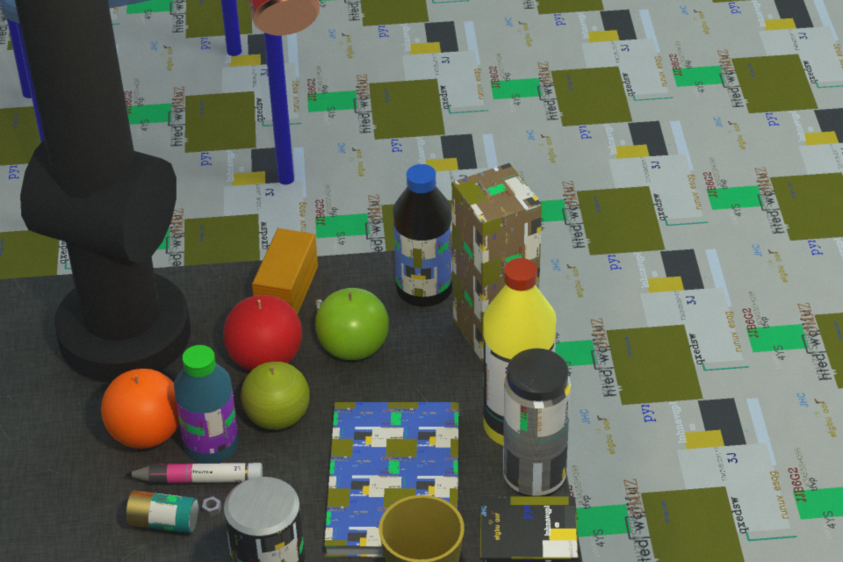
- Estimate the camera's range to the bottle seen at 205,407.
a) 0.9 m
b) 1.8 m
- b
- What's the distance between the block seen at 287,267 and the battery seen at 162,511?
a) 0.5 m
b) 0.3 m
- b
- So how far away from us is the battery seen at 162,511 in this picture?
a) 6.0 m
b) 4.0 m
c) 1.8 m
d) 2.7 m
- c
- The block seen at 287,267 — depth?
a) 2.0 m
b) 1.0 m
c) 0.5 m
- a
- Identify the one closer to the camera: the surface at 315,3 or the surface at 158,515.
a) the surface at 315,3
b) the surface at 158,515
- b
- What's the 3D distance the surface at 580,499 to the bottle seen at 205,407?
a) 2.6 m
b) 1.1 m
c) 1.7 m
- b
- Give me the depth of the surface at 339,442.
a) 1.9 m
b) 1.3 m
- a
- Is distance camera to the surface at 580,499 smaller than 4.9 m?
a) Yes
b) No
- a
